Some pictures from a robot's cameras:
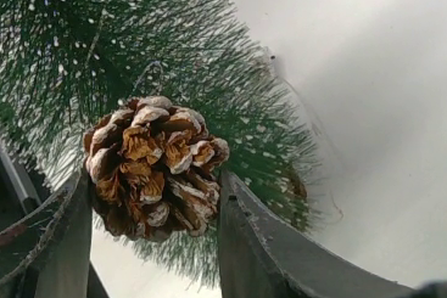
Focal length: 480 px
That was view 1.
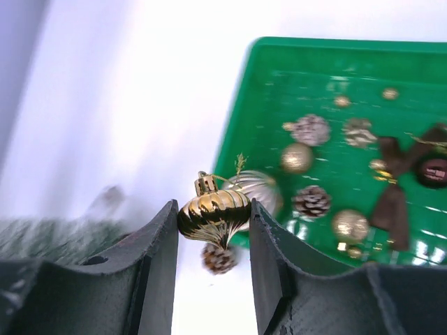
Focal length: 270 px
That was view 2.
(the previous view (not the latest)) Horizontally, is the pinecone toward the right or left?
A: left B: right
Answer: A
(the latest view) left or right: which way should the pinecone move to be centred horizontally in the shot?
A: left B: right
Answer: A
